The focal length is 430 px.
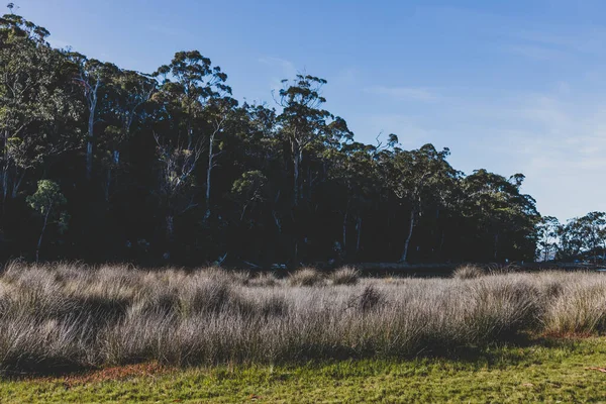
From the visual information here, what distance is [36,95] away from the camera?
28.6 metres

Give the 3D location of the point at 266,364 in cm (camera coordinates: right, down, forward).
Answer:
(-48, 210, 556)

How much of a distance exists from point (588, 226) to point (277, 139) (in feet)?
212

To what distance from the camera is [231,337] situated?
231 inches

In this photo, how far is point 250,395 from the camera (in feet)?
14.8

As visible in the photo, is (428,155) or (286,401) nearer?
(286,401)

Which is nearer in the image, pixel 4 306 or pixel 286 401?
pixel 286 401

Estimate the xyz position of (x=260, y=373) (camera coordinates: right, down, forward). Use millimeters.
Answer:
(-519, 2071, 5191)

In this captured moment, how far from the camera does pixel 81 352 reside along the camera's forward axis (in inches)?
226

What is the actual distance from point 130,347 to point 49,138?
28005 millimetres

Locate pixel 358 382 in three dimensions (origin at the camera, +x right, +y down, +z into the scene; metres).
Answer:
(0.63, 2.05, 4.89)

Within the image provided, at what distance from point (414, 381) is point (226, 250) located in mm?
30091

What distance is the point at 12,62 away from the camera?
90.2 ft

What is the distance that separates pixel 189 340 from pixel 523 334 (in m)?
5.44

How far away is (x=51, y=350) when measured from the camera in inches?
218

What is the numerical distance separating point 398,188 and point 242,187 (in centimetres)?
2187

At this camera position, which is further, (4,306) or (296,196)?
(296,196)

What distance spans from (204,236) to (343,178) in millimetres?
17767

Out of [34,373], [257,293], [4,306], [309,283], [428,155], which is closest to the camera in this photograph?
[34,373]

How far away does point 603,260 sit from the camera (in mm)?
76875

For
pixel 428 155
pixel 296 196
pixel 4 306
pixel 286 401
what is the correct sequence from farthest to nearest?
pixel 428 155
pixel 296 196
pixel 4 306
pixel 286 401

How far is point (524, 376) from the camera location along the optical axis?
4.98 m

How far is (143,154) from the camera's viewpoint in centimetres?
3809
